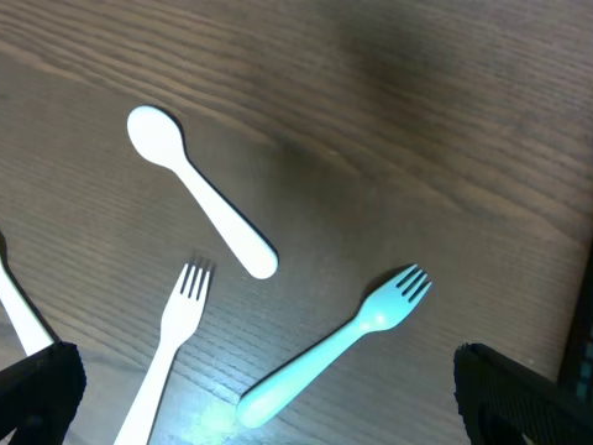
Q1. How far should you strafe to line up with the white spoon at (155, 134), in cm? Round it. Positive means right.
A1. -8

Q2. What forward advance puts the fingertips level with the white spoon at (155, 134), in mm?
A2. 224

